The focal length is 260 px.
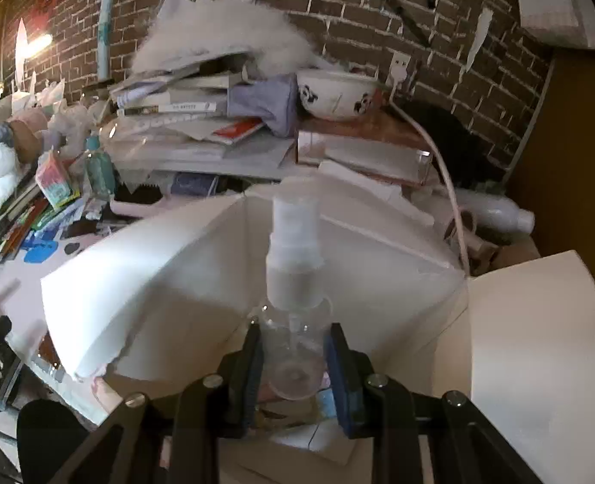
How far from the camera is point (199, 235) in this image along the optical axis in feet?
0.453

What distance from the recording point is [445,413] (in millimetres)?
57

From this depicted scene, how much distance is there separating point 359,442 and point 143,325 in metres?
0.195

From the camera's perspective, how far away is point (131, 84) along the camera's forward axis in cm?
31.6

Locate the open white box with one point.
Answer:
(541, 350)

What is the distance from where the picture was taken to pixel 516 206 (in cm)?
29.7

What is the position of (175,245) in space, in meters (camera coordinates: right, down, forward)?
(-0.064, 0.001, 0.129)

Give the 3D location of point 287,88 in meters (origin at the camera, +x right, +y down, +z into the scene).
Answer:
(-0.013, -0.208, 0.315)

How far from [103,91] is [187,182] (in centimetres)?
44.0

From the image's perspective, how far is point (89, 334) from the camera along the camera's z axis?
0.082m

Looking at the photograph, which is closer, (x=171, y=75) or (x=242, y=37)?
(x=171, y=75)

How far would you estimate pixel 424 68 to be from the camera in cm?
44.5

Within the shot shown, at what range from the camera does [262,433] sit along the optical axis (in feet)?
0.561

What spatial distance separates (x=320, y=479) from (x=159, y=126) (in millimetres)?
472

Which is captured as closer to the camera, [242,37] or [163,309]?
[163,309]

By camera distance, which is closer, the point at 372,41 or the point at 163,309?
the point at 163,309

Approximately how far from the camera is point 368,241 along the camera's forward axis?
0.147 metres

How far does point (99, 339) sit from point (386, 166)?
1.038ft
